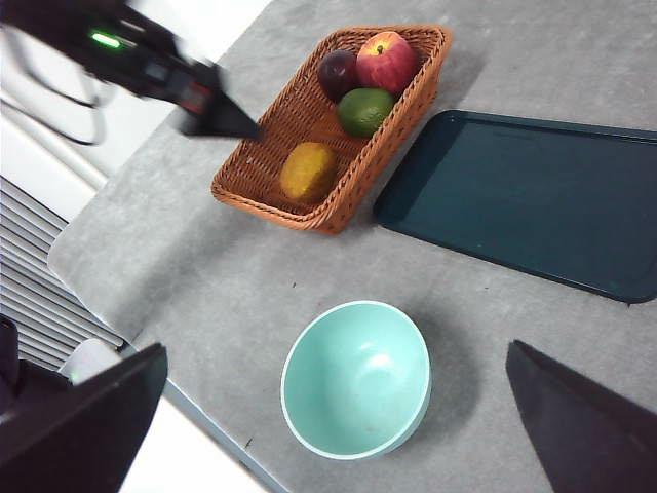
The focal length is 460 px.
**Question:** Should the hand be moved left or right to match up with the mint-green bowl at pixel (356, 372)?
**Answer:** right

**Question:** Tool tip moves 40 cm along its heading. Still short of the mint-green bowl afterwards? (Y/N)
**Answer:** N.

**Question:** What is the up/down distance the TCP must travel in the tool frame to align with the mint-green bowl? [centimeters] Digits only. Count down as positive.
**Answer:** 17.4

